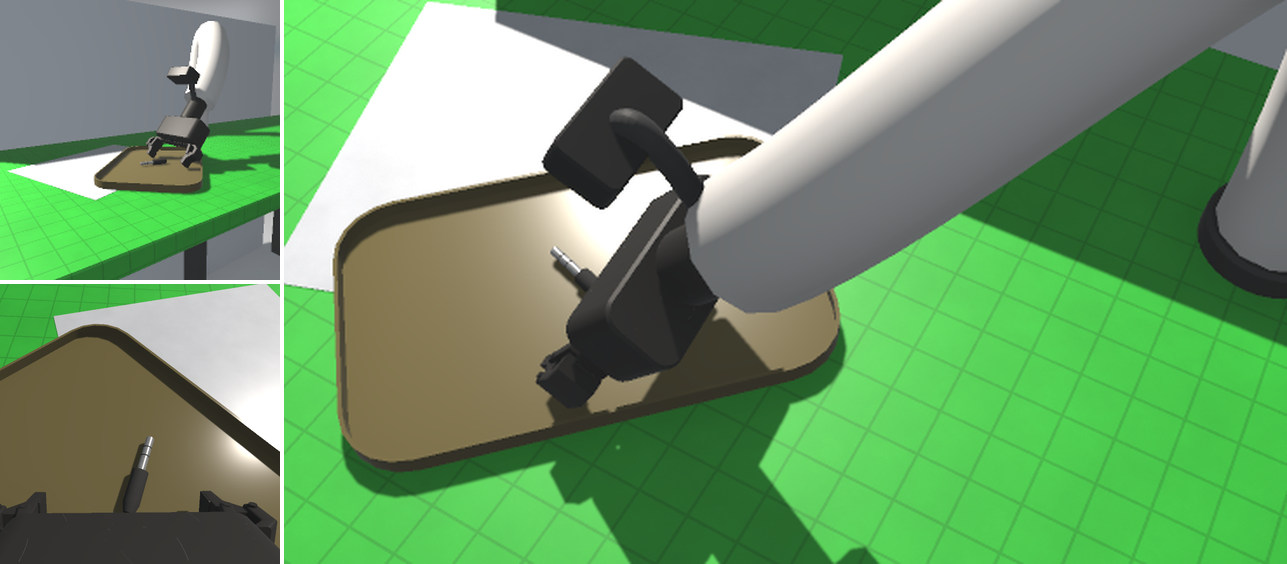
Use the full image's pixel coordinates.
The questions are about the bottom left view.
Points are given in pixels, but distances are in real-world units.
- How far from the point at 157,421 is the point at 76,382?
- About 0.084 m.
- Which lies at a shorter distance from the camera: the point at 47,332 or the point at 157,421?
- The point at 157,421.
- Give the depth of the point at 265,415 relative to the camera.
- About 0.235 m.
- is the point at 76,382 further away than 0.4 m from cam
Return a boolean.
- False
